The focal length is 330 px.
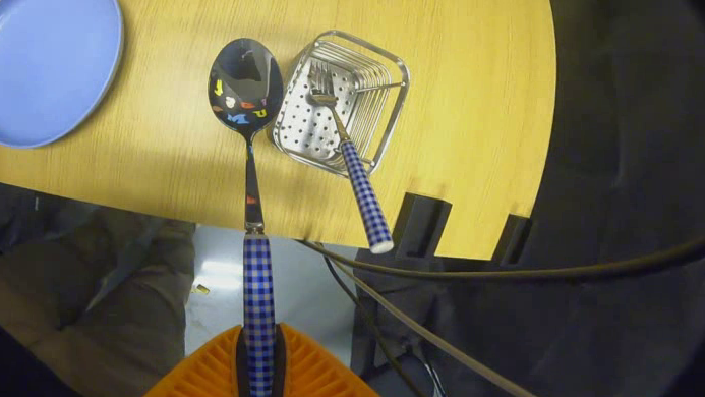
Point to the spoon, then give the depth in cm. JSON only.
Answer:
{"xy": [247, 88], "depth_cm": 16.4}

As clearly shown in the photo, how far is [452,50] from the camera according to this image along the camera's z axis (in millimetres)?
334

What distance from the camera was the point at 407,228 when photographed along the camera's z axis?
0.357 m

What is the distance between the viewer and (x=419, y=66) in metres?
0.328

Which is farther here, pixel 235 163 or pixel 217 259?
pixel 217 259

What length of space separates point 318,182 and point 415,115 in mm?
132

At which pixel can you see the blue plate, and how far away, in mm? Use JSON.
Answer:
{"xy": [42, 57], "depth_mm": 189}

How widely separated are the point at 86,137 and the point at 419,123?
1.118ft

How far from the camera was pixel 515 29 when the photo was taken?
1.163 ft

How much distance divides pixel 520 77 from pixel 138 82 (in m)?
0.446

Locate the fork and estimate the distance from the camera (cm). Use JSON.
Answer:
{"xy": [356, 167], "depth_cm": 21.3}

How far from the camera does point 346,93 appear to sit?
30.6 centimetres

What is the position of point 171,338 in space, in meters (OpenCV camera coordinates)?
(-0.248, 0.237, 0.390)

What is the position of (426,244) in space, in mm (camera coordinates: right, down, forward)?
(85, 58, 367)

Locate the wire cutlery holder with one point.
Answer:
[388, 71]

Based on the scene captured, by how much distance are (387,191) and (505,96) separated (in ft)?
0.698

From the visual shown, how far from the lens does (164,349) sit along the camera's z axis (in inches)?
13.87

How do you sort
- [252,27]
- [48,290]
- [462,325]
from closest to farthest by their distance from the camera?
[252,27] < [48,290] < [462,325]

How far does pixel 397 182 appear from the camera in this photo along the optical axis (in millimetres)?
357

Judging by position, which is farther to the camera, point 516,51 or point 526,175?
point 526,175

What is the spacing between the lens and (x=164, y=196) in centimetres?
28.2
